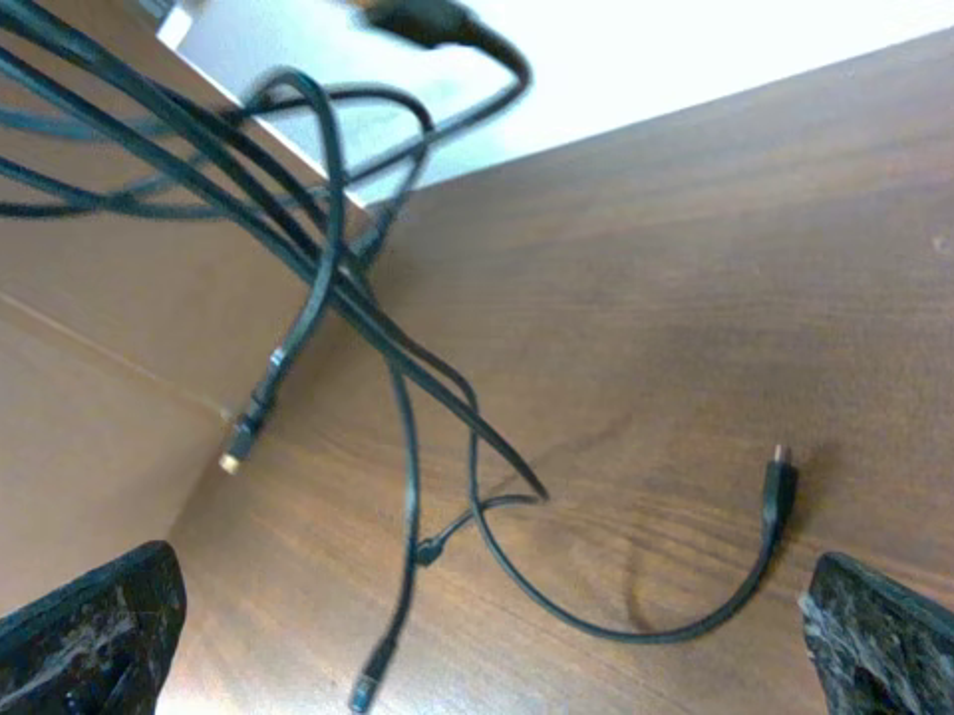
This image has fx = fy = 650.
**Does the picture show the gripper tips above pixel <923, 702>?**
yes

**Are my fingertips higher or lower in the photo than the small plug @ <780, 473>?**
lower

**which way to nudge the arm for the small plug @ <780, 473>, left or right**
right

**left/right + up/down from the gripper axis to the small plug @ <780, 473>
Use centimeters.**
right: 15.3; down: 13.5

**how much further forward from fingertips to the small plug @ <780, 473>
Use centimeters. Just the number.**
22.4

